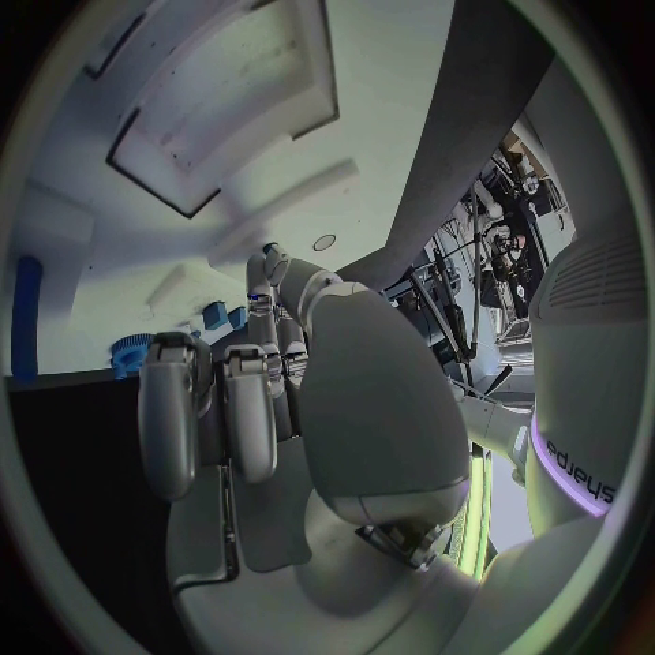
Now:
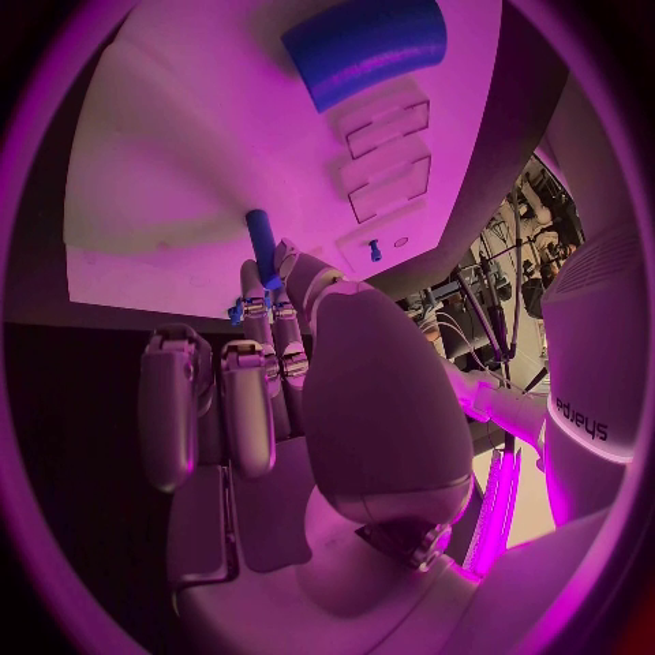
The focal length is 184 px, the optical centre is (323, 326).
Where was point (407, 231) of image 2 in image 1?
[333, 223]
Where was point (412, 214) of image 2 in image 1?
[335, 191]
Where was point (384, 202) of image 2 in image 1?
[239, 157]
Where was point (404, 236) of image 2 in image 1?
[330, 232]
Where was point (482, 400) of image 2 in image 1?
hidden
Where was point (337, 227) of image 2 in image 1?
[194, 230]
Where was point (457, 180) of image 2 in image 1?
[415, 131]
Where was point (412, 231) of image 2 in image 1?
[343, 223]
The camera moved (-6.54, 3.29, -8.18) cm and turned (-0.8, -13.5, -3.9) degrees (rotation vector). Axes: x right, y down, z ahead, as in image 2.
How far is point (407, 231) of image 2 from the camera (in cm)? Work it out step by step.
Match in image 1: (333, 223)
Lens distortion: too large to triangulate
Estimated depth ~ 21.7 cm
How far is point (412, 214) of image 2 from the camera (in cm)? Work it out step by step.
Match in image 1: (335, 191)
Lens distortion: too large to triangulate
Estimated depth ~ 18.3 cm
